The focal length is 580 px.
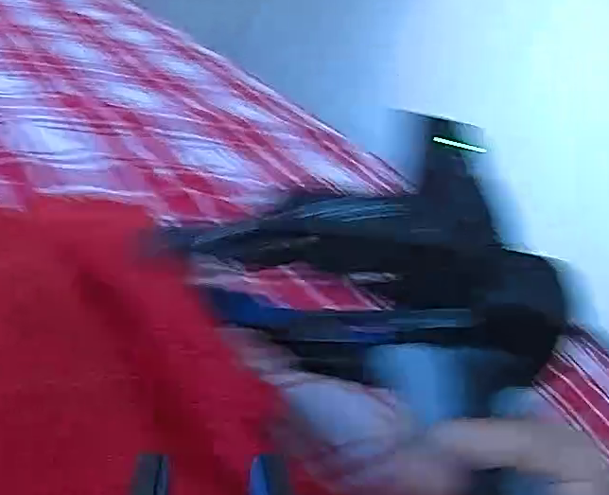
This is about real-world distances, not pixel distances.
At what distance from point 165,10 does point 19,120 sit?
158.2 cm

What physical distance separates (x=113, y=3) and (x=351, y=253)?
47.68 inches

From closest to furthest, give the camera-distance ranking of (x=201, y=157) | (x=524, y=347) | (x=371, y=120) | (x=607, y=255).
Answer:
(x=524, y=347), (x=201, y=157), (x=607, y=255), (x=371, y=120)

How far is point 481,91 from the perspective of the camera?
4.896ft

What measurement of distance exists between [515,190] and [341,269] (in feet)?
4.41

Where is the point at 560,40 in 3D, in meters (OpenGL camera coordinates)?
(0.666, 0.534, -1.318)

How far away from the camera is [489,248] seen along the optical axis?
207mm

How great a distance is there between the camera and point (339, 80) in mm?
1846

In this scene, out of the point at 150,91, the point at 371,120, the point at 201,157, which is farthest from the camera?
the point at 371,120

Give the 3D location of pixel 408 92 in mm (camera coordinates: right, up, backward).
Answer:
(315, 459, -1665)

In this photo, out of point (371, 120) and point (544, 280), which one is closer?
point (544, 280)

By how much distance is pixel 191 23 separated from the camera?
196.3 centimetres

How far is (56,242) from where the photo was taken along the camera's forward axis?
0.786ft

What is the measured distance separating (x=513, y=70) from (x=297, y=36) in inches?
32.70

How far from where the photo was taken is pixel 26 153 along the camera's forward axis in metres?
0.43

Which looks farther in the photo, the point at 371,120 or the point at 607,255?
the point at 371,120

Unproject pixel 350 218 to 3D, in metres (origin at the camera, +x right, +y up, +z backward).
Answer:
(0.017, 0.011, -0.208)

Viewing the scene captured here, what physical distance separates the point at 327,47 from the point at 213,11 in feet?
1.52

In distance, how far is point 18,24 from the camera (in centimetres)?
76.3

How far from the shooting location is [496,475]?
18.5 centimetres

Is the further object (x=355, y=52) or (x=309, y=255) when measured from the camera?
(x=355, y=52)

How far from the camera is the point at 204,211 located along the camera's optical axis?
0.47 meters

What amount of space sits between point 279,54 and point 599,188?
3.983 ft
